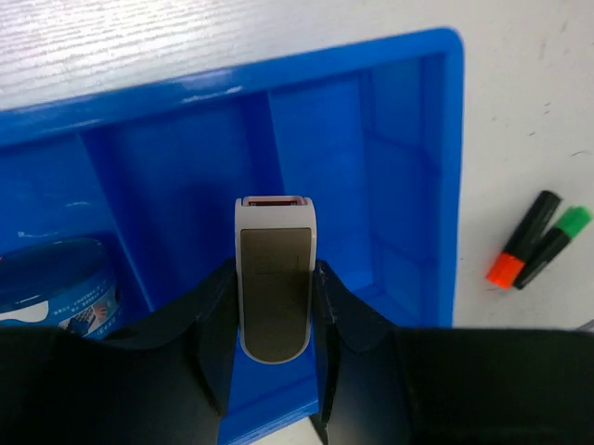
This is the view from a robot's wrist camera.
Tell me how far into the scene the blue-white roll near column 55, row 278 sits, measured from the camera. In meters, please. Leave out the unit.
0.169
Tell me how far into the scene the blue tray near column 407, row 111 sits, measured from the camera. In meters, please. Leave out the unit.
0.207
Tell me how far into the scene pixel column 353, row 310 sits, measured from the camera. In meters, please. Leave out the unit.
0.091
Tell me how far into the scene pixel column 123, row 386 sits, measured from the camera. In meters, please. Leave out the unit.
0.052
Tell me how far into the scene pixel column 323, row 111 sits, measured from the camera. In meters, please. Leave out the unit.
0.242
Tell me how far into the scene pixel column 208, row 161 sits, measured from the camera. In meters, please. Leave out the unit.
0.225
